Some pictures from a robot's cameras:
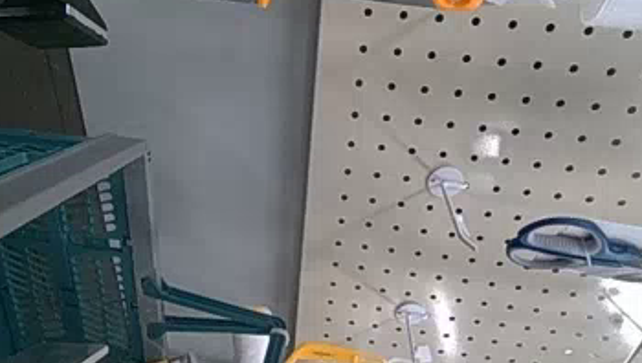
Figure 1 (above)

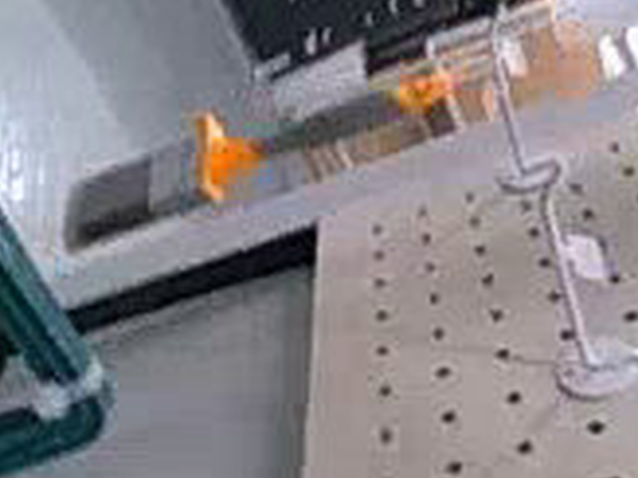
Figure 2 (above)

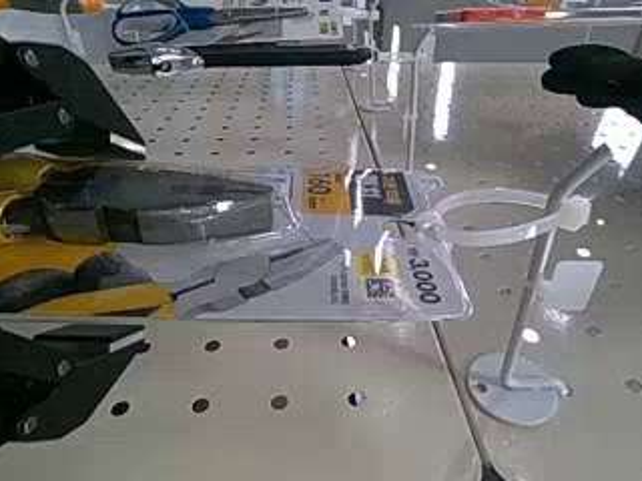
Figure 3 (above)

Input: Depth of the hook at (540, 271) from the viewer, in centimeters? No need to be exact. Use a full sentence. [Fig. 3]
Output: The hook at (540, 271) sits 13 centimetres from the camera.
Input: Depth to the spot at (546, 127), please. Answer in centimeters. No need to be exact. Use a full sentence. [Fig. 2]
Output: The distance between the lens and the spot at (546, 127) is 51 centimetres.
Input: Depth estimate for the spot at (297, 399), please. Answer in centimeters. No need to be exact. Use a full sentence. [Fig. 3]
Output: In camera coordinates, the spot at (297, 399) has a depth of 16 centimetres.
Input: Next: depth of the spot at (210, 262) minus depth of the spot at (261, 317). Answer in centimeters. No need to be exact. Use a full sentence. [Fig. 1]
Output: The difference in camera distance, the spot at (210, 262) minus the spot at (261, 317), is 18 centimetres.
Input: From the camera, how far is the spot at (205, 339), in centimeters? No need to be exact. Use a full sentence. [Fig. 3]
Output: From the look of it, the spot at (205, 339) is 19 centimetres from the camera.
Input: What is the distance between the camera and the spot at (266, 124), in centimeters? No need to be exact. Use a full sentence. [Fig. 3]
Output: Measured from the camera, the spot at (266, 124) is 40 centimetres away.
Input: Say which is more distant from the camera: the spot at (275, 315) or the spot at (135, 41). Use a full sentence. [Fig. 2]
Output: Between the spot at (275, 315) and the spot at (135, 41), the greater distance from the camera belongs to the spot at (135, 41).
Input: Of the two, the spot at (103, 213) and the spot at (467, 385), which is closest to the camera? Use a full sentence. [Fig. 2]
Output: Depth-wise, of the spot at (103, 213) and the spot at (467, 385), the nearer is the spot at (467, 385).
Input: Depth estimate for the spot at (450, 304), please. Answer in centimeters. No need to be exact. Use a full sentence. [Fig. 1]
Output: From the lens, the spot at (450, 304) is about 46 centimetres away.
